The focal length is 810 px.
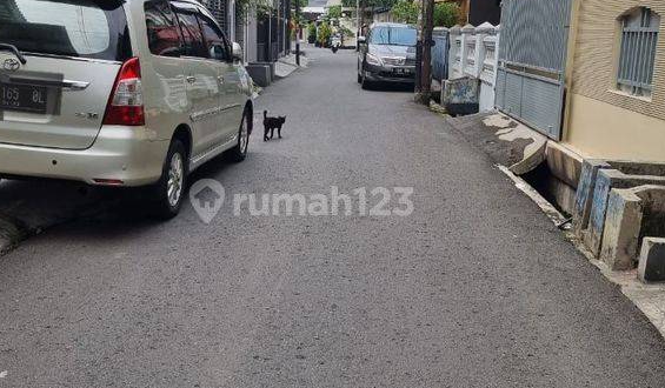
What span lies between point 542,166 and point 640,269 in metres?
5.16

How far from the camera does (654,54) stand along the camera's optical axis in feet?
26.6

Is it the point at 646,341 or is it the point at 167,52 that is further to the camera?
the point at 167,52

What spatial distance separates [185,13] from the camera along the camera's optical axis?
8.03m

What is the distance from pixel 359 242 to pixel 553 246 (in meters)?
1.63

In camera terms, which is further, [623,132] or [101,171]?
[623,132]

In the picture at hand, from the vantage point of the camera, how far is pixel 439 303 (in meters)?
5.28

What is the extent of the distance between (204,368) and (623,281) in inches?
125

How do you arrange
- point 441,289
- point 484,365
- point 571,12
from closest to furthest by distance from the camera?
point 484,365 < point 441,289 < point 571,12

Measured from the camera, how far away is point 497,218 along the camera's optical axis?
782 centimetres

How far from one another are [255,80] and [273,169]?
48.6 ft

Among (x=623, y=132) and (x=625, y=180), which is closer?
(x=625, y=180)

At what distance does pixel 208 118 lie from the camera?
8269mm

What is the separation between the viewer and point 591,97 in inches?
384

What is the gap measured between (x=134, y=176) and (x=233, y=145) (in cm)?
352

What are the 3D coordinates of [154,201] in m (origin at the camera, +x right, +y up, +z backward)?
(-1.52, -0.07, -6.84)

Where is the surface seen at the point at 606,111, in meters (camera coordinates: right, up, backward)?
(3.06, 0.93, -9.17)

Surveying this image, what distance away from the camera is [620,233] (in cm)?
599

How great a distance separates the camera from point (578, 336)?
4.79m

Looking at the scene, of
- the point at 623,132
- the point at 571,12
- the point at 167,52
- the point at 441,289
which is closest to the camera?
the point at 441,289

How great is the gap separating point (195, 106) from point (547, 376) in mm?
4613

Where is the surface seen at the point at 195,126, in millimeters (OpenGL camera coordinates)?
(-1313, 651, -7738)

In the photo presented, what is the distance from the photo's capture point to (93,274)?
18.3 ft
